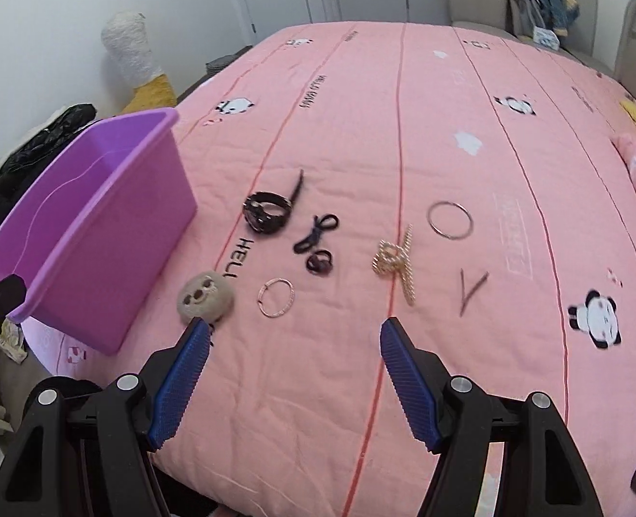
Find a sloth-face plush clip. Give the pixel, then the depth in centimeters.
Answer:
(205, 297), 34.2 centimeters

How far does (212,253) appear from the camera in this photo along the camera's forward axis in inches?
16.96

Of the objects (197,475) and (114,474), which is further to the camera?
(197,475)

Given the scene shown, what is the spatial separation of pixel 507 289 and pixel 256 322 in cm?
32.9

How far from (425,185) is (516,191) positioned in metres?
0.17

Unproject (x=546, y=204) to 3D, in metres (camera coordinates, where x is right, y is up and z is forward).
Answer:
(0.403, 0.091, 0.400)

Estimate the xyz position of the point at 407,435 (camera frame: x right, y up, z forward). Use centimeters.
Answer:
(9.6, -18.2, 25.8)

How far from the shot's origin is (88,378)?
0.32 metres

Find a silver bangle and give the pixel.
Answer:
(450, 220)

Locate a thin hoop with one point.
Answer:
(277, 297)

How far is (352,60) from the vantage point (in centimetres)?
80.3

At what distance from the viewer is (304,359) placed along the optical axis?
1.065 feet

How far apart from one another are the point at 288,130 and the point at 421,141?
27.6 cm

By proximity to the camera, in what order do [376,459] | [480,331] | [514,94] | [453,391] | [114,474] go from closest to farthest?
[114,474] < [453,391] < [376,459] < [480,331] < [514,94]

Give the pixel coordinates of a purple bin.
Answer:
(110,234)

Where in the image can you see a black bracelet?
(267, 212)

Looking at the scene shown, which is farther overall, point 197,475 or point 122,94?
point 122,94

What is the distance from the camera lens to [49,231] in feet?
1.17

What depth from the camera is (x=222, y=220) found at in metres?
0.47

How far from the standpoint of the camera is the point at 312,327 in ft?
1.14

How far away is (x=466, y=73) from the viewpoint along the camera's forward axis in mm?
702

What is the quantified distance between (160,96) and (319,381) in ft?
5.97
